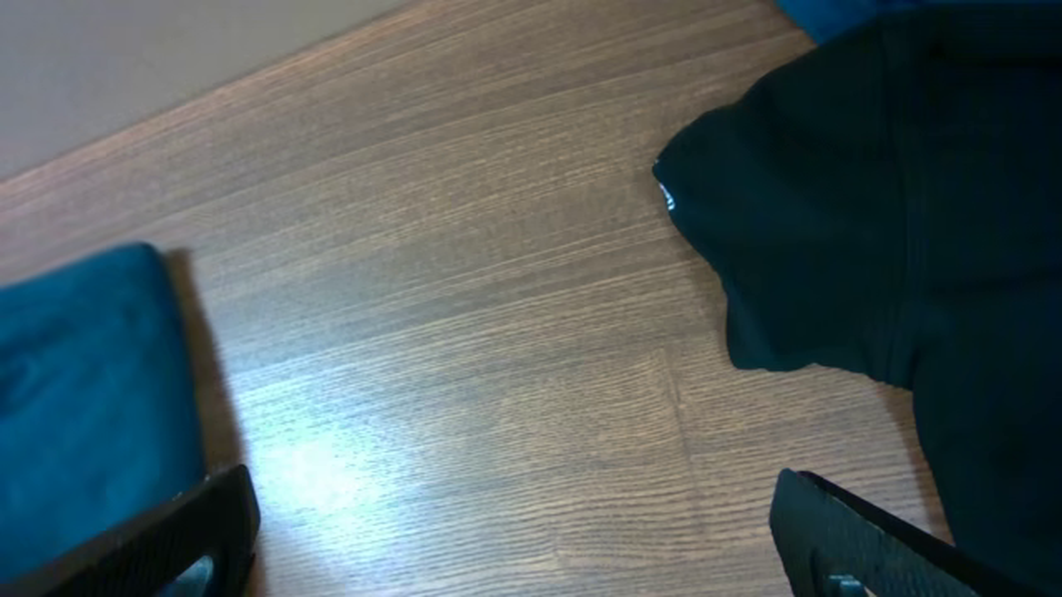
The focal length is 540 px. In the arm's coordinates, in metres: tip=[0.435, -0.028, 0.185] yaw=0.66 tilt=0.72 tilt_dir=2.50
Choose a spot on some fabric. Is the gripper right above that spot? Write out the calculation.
Fabric: pixel (860, 184)
Going straight down, the gripper lands at: (612, 457)
Error right in the picture ≈ 0.126 m
Error up in the picture ≈ 0.129 m
Picture right, in the arm's axes = (cos(yaw), sin(yaw)) = (cos(0.66), sin(0.66)) = (0.790, 0.613)
Picture up, in the arm's axes = (-sin(yaw), cos(yaw)) = (-0.613, 0.790)
Move = error right × picture right + error up × picture up = 0.126 × (0.790, 0.613) + 0.129 × (-0.613, 0.790) = (0.020, 0.179) m
Target = tip + move = (0.435, -0.028) + (0.020, 0.179) = (0.455, 0.151) m
Distance to move = √(0.020² + 0.179²) = 0.180 m
Lined up (within 0.02 m)? 0.180 ≥ 0.02, so no
